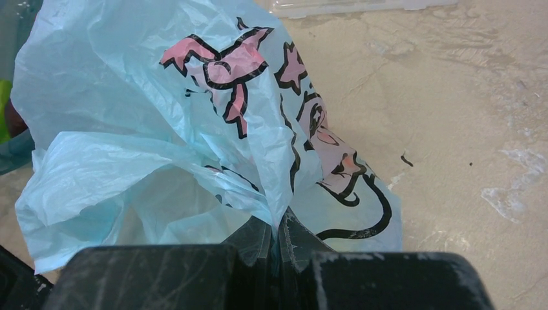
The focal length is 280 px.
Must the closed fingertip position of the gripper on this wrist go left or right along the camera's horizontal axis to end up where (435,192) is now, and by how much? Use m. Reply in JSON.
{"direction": "right", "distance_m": 0.132}

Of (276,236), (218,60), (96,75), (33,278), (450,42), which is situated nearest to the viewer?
(276,236)

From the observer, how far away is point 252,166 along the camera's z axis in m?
0.113

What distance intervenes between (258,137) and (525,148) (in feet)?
0.767

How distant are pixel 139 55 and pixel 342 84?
19.3 centimetres

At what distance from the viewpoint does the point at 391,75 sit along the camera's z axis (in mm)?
264

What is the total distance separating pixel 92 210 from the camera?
0.473ft

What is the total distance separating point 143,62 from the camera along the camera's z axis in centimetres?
13.4

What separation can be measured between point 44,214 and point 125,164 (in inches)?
1.72

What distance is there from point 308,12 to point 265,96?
0.241 metres

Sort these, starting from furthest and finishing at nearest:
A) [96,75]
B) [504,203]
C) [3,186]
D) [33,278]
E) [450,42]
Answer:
[3,186] > [33,278] > [450,42] > [504,203] > [96,75]

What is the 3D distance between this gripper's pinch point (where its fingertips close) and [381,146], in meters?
0.144

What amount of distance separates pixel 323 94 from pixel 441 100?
106 mm

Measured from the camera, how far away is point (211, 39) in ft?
0.385

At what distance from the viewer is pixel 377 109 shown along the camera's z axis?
0.855 ft

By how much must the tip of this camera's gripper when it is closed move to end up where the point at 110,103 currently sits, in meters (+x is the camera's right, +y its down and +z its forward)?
(-0.091, -0.057, 0.004)

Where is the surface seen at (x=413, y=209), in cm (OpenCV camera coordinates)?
(11.2, 4.2, 23.3)

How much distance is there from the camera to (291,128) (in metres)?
0.114

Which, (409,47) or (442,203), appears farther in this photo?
(409,47)

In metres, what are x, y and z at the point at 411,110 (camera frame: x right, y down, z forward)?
(0.119, -0.044, 0.252)

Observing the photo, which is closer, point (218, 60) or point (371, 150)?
point (218, 60)

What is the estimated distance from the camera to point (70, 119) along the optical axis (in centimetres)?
15.7

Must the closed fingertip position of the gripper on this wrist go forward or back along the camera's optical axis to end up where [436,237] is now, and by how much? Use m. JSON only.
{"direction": "forward", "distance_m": 0.075}

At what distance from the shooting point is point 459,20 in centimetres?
25.9

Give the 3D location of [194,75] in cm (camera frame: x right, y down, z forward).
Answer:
(-3.5, -3.5, 11.7)

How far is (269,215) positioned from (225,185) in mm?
21
